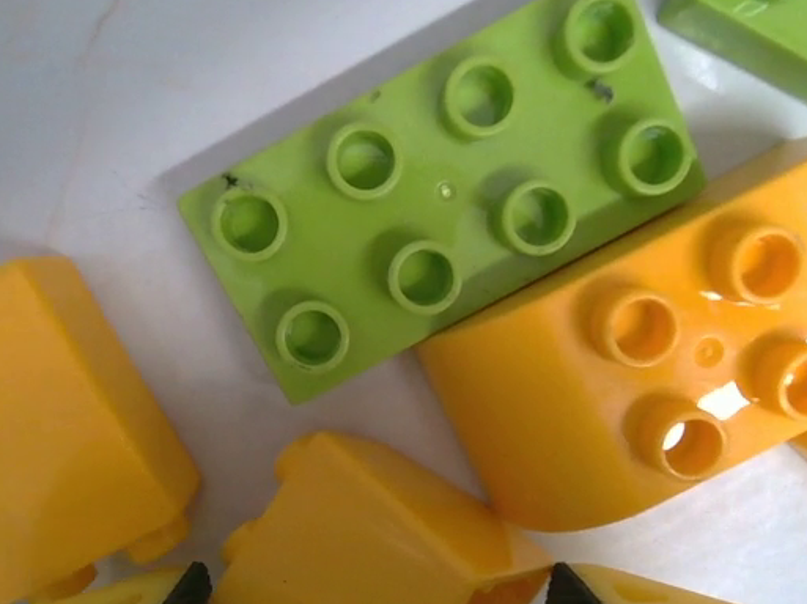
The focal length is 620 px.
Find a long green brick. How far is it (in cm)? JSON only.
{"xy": [534, 142], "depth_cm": 7.9}
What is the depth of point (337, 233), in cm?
8.0
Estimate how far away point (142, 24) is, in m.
0.083
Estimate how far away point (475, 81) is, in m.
0.077
